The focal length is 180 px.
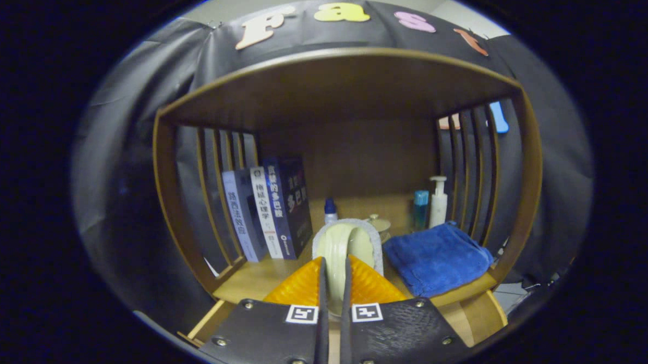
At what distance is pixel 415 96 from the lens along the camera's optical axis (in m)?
0.25

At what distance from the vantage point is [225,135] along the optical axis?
1.200ft

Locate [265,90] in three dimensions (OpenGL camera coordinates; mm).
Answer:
(-82, 145, -205)

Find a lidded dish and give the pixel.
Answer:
[376,223]

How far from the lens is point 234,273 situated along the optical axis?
0.31 metres

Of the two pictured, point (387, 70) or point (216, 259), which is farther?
point (216, 259)

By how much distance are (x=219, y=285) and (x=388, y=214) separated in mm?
488

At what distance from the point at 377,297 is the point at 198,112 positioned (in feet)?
1.12

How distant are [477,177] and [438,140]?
202mm

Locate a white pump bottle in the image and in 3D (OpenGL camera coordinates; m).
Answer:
(437, 201), at (0.282, -0.053, -0.376)

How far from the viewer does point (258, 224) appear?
15.41 inches

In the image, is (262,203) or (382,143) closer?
(262,203)

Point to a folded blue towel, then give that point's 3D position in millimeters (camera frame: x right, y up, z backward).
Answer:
(438,255), at (200, -148, -240)

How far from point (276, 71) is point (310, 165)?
359mm

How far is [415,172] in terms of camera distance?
46.4cm

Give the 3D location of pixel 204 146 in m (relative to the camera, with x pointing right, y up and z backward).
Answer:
(-0.237, 0.083, -0.288)

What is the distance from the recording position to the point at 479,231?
24.3 cm

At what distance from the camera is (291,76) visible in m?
0.18

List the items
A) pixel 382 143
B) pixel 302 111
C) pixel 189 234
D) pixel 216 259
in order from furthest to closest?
1. pixel 216 259
2. pixel 382 143
3. pixel 302 111
4. pixel 189 234

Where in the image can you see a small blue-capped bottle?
(329,210)

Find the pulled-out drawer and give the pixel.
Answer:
(477,313)

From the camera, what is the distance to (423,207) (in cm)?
39.3
